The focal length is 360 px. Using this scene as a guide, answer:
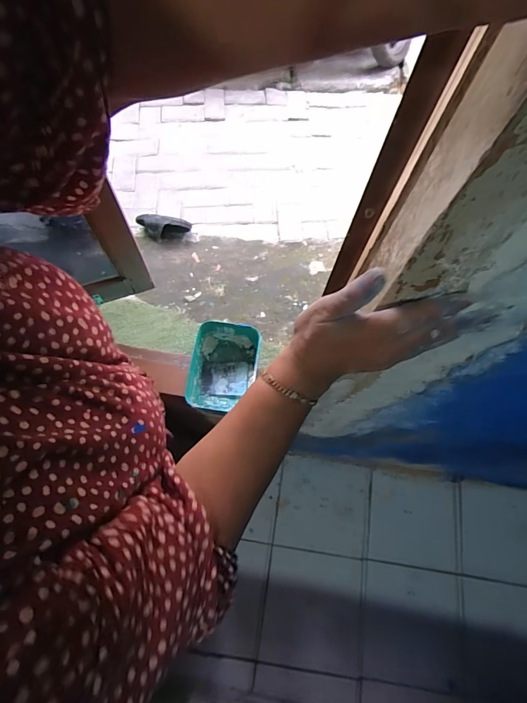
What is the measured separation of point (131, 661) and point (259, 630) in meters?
1.088

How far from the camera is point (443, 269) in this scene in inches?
9.92

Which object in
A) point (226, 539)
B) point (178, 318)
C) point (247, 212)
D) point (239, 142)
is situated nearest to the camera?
point (226, 539)

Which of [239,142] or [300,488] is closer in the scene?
[300,488]

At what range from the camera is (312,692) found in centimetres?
102.6

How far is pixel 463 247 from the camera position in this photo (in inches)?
9.04

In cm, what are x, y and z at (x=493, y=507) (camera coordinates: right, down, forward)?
(78.2, 52.9, 123.0)

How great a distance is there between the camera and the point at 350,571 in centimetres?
114.8

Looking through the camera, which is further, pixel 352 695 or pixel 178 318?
pixel 178 318

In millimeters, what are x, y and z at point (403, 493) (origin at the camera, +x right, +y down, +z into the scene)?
(480, 487, 1236)

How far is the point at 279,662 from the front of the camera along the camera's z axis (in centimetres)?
105.8

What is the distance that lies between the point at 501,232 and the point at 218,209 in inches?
63.39

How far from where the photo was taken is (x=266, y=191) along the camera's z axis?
172.5 centimetres

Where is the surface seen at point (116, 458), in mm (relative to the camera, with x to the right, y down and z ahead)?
(-115, 84, 283)

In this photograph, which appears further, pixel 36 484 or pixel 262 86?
pixel 262 86

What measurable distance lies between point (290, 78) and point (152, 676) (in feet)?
8.300

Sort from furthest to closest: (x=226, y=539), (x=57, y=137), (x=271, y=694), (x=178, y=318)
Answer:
(x=178, y=318)
(x=271, y=694)
(x=226, y=539)
(x=57, y=137)

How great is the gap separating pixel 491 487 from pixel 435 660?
0.569 m

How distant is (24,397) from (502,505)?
1.468 m

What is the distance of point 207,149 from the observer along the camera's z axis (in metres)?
1.818

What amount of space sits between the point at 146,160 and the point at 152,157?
0.036 metres

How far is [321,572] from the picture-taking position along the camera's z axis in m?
1.147

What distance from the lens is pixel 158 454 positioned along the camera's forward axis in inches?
13.30
